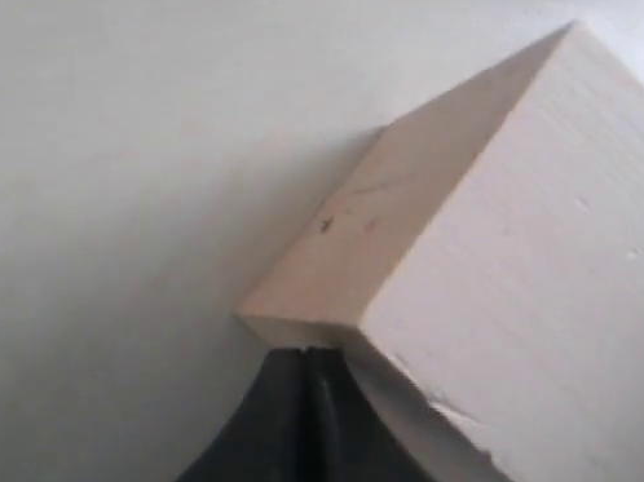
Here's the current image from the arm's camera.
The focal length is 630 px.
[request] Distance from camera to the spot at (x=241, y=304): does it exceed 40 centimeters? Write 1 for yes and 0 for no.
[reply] 0
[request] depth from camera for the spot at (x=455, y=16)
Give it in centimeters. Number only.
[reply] 20.9
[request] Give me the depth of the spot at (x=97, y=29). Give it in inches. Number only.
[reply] 6.5
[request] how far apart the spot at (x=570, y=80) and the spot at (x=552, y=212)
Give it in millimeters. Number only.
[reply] 25
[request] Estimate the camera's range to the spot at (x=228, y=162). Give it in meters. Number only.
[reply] 0.175
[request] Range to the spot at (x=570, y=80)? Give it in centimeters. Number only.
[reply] 11.8
